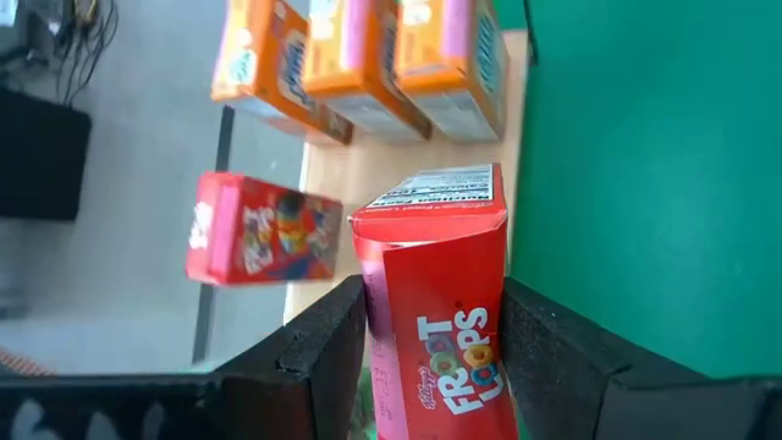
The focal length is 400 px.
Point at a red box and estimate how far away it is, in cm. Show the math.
Position in the image: (264, 232)
Endpoints: (257, 281), (273, 184)
Span in the image = sqrt((273 - 257)^2 + (281 - 184)^2) = 98 px
Real span ≈ 6.8 cm
Distance = focal length * real span / span in the image = 400 * 6.8 / 98 = 27.8 cm
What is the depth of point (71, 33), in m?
2.23
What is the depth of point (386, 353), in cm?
10.0
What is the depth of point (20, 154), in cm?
176.7
